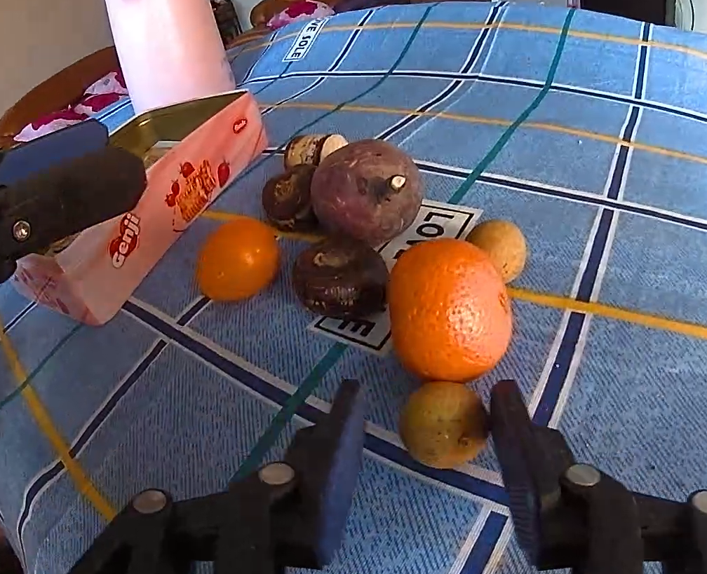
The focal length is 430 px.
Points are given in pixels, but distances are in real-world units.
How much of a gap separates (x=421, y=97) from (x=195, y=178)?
0.644ft

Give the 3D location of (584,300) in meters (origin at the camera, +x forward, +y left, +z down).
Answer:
(0.149, -0.088, 0.005)

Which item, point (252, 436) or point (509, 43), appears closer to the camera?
point (252, 436)

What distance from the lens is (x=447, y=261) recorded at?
0.120 m

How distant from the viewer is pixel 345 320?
6.80 inches

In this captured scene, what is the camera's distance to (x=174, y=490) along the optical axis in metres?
0.130

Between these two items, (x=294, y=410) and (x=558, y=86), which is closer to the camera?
(x=294, y=410)

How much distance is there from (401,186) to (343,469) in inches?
4.25

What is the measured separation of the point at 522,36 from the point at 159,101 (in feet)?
1.321

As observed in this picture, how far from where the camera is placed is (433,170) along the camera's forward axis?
9.45 inches

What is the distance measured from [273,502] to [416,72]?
0.389 metres

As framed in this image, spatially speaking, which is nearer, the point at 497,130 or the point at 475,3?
the point at 497,130

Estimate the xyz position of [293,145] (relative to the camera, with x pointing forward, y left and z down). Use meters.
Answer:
(0.240, 0.037, -0.081)

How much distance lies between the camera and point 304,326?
0.574 ft

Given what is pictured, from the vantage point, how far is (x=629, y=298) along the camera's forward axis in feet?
0.466

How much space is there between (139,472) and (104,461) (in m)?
0.021

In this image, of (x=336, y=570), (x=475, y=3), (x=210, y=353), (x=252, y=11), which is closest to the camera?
(x=336, y=570)

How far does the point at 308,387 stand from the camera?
5.93 inches

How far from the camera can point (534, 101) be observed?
291mm

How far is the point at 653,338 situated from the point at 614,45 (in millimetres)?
308

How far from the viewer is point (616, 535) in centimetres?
5.2

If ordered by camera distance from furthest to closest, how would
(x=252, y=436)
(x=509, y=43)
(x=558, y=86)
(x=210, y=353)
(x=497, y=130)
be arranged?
(x=509, y=43) → (x=558, y=86) → (x=497, y=130) → (x=210, y=353) → (x=252, y=436)

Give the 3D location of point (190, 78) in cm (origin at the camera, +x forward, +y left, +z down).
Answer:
(43.6, 19.9, -23.8)
